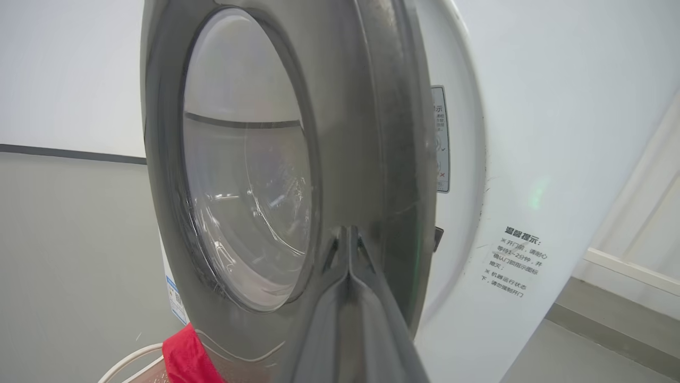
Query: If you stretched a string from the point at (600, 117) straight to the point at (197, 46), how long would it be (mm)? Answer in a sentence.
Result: The point at (600, 117) and the point at (197, 46) are 328 mm apart.
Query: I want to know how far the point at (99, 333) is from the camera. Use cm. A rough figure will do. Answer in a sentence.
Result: From where the picture was taken, the point at (99, 333) is about 54 cm away.
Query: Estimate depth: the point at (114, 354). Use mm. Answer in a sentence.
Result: The z-distance from the camera to the point at (114, 354) is 512 mm.
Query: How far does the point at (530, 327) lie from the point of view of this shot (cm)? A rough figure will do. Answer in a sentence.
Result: The camera is separated from the point at (530, 327) by 17 cm.
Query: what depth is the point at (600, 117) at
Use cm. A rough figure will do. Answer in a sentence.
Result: Seen from the camera, the point at (600, 117) lies at a depth of 13 cm.
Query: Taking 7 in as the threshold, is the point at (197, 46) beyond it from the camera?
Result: Yes
